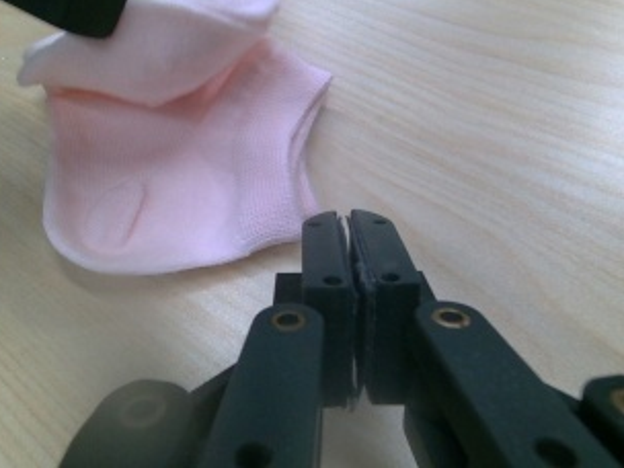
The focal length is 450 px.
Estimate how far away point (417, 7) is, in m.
0.194
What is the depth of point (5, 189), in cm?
14.7
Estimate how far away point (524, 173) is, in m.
0.142
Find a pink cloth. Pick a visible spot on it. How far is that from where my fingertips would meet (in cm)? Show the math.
Where the fingertips would meet: at (340, 247), depth ≈ 11.2 cm
Pink cloth: at (185, 99), depth ≈ 15.3 cm
Forward = object depth − fingertip depth = 15.3 − 11.2 = 4.1 cm
Right of the fingertips ≈ -5.0 cm
Down from the fingertips ≈ -4.8 cm
Distance = √(forward² + right² + down²) = √(4.1² + (-5.0)² + (-4.8)²) = 8.1 cm
